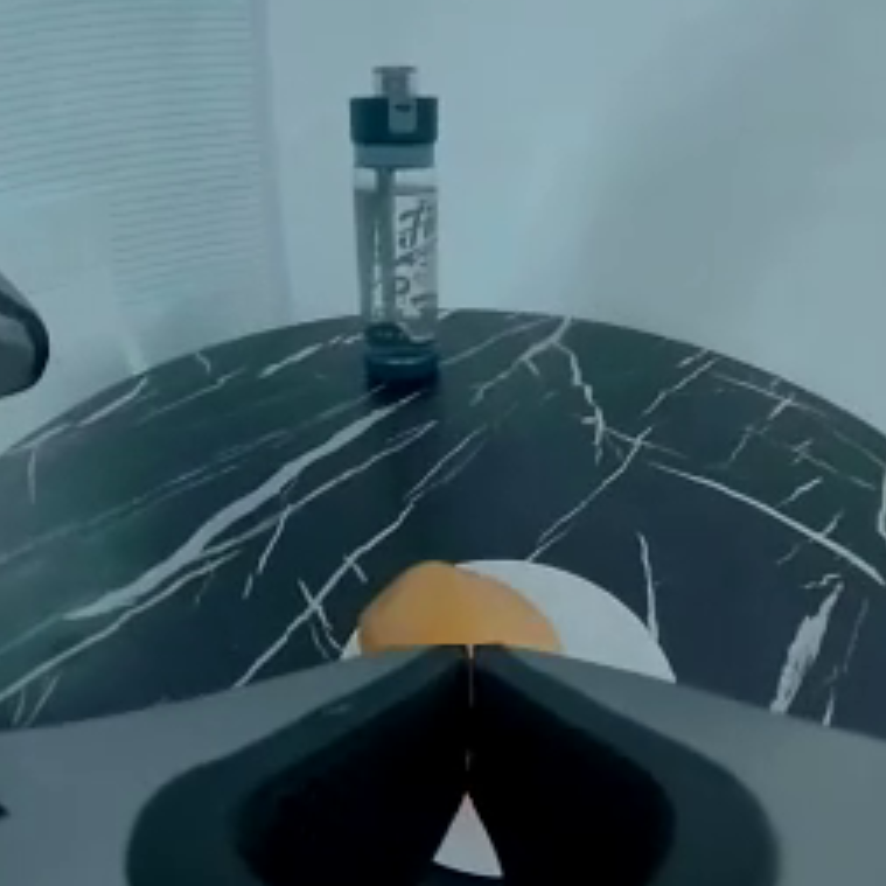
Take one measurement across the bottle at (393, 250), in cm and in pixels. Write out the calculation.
Real size ~ 26.4 cm
Edges: (393, 68), (393, 383)
Apparent size = 383 - 68 = 315 px
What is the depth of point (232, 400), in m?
0.45
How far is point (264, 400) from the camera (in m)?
0.45
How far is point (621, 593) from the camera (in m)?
0.28
